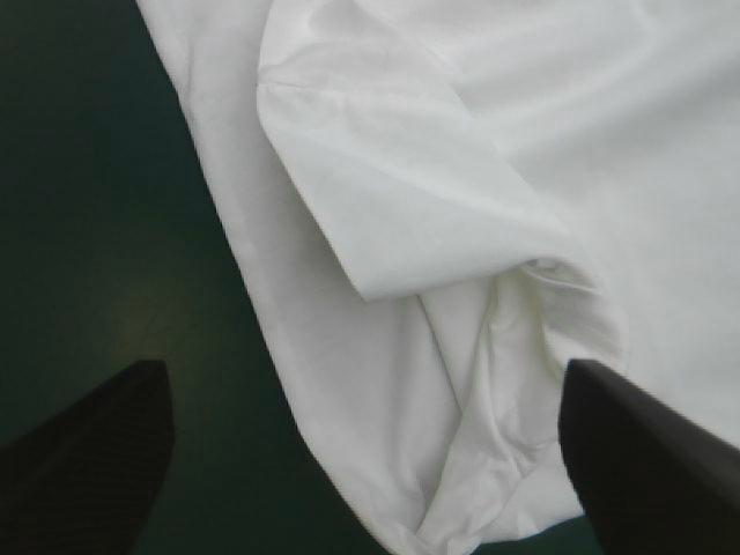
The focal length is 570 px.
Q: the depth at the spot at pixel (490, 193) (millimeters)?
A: 229 millimeters
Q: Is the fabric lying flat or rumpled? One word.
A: Rumpled
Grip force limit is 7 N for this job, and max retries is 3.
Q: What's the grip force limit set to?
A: 7 N
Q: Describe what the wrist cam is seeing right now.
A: A rumpled white piece of fabric, possibly a garment, lies on a dark green surface, with two dark gripper fingers at the lower edges.
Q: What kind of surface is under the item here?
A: A dark green surface
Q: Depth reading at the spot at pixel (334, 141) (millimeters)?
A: 224 millimeters
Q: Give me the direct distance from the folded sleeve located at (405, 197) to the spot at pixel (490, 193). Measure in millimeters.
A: 36 millimeters
